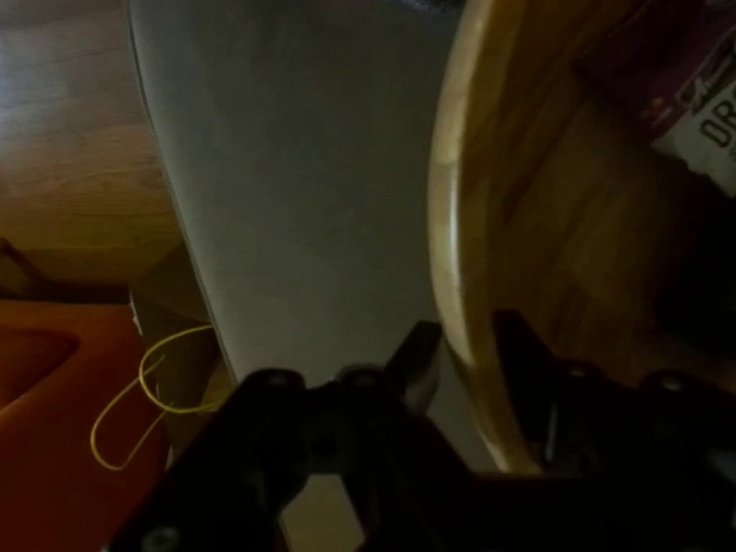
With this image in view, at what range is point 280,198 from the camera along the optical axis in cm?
37.3

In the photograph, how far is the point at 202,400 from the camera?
0.658m

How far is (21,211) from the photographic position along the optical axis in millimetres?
1109

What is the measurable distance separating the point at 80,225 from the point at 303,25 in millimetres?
906

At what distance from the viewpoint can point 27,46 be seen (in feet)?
2.991

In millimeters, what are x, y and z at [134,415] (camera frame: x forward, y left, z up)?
(659, 274, -165)

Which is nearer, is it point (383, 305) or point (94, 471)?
point (383, 305)

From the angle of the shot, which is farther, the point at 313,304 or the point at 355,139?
the point at 313,304

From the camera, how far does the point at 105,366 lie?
26.10 inches

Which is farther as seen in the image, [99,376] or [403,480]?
[99,376]

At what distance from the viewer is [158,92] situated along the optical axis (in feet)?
1.280

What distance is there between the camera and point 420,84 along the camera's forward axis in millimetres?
312

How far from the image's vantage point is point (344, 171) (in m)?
0.346

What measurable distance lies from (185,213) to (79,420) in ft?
1.086

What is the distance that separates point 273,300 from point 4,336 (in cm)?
50.5

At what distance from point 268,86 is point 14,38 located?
0.810m

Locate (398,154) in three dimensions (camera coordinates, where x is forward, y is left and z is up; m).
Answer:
(0.330, -0.018, 0.071)

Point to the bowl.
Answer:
[448,207]
